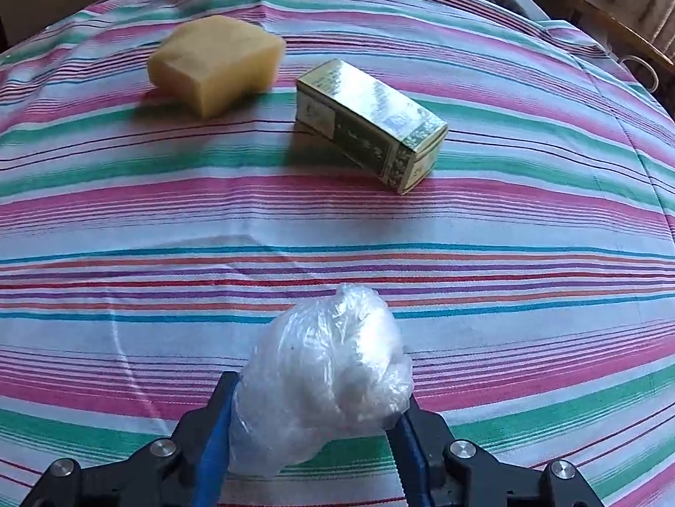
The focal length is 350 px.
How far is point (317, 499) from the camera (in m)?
0.11
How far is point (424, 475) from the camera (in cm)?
7.2
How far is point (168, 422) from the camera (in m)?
0.12
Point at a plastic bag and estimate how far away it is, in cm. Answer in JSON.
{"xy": [325, 385], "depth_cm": 8.9}
